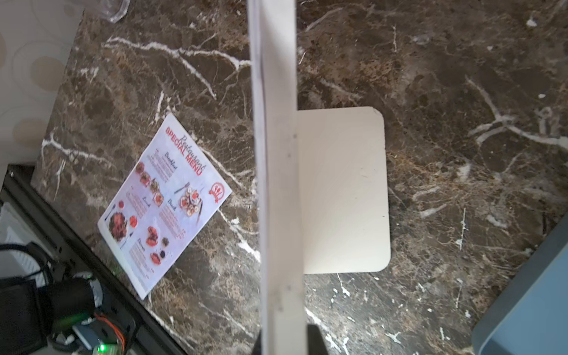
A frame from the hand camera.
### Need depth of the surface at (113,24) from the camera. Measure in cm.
roughly 40 cm

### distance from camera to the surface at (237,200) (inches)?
roughly 12 in

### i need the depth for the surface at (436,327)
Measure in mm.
roughly 220 mm

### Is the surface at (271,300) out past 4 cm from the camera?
yes

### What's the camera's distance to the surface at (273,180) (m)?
roughly 0.06 m

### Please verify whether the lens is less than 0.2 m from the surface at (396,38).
no

